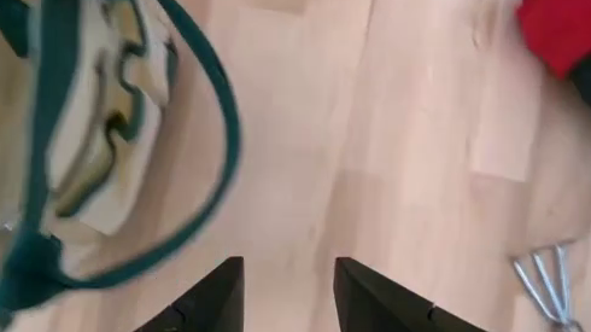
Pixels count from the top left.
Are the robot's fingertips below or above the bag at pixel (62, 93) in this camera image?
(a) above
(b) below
(b)
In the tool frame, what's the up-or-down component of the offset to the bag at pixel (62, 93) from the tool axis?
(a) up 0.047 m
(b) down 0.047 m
(a)
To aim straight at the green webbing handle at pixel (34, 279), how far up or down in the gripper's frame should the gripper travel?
down 0.007 m
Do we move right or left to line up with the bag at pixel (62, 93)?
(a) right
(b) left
(b)
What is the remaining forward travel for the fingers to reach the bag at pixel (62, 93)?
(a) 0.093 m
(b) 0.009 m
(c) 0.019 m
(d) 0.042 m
(d)
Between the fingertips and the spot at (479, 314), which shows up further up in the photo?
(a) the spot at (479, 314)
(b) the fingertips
(b)
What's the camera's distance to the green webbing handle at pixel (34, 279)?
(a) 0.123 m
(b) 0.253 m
(a)
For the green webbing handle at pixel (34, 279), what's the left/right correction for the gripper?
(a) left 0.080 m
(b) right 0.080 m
(a)
